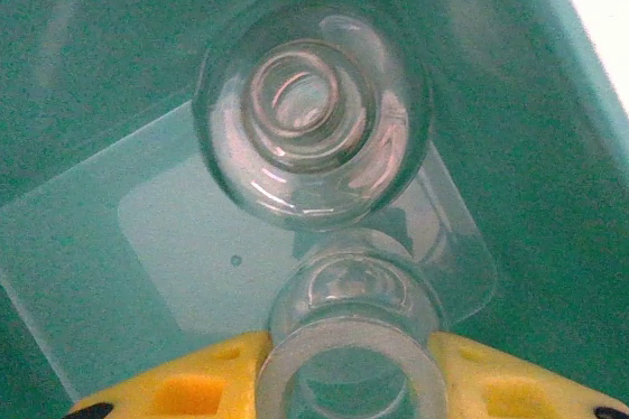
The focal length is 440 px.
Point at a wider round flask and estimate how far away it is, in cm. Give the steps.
Location: (312, 104)
Edges: (255, 7), (367, 214)
Apparent size = √((367 − 255)² + (214 − 7)²) = 235 px
True size ≈ 7.4 cm
Depth = focal length × true size / apparent size = 440 × 7.4 / 235 = 13.9 cm
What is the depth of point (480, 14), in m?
0.090
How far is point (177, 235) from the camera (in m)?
0.195
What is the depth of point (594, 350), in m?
0.116
